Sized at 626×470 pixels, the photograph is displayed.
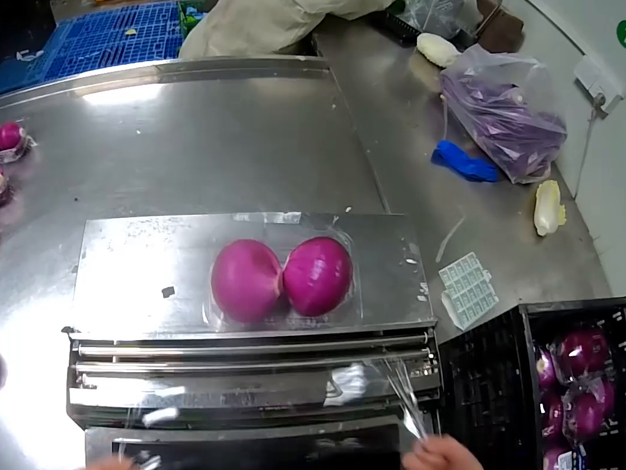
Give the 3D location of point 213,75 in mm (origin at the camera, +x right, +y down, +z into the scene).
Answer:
(-265, -472, 963)

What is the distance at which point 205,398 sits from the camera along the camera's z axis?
1.251 feet

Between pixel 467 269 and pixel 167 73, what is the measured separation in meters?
0.93

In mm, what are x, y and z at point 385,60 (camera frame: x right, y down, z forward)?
(409, -899, 1709)

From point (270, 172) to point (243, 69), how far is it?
42.8 centimetres

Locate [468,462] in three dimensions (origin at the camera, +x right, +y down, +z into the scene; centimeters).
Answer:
(18.1, 22.7, 30.8)

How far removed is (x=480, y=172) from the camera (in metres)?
0.93

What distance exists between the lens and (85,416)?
1.136 feet

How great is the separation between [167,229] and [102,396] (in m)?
0.24

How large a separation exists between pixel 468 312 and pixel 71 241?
0.80 meters

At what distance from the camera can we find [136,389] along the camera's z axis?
0.38 m

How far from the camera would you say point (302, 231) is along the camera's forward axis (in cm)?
52.8

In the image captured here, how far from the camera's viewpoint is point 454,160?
931 mm

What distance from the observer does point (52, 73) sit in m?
1.98

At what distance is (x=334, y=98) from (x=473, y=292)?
24.51 inches

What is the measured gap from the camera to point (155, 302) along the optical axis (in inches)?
16.70

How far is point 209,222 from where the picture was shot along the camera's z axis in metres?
0.49

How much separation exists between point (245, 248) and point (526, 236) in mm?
881
